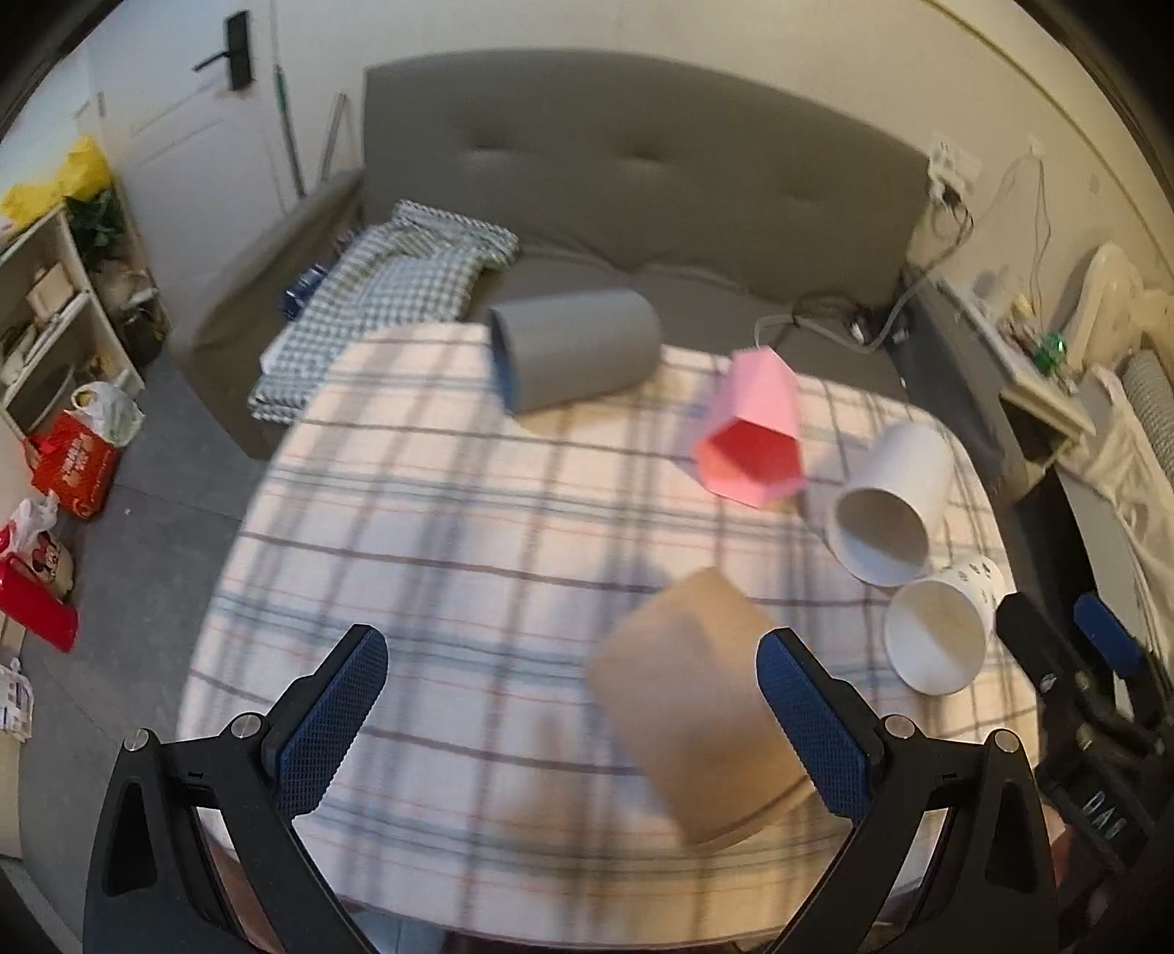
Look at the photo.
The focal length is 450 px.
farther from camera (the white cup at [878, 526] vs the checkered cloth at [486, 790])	the white cup
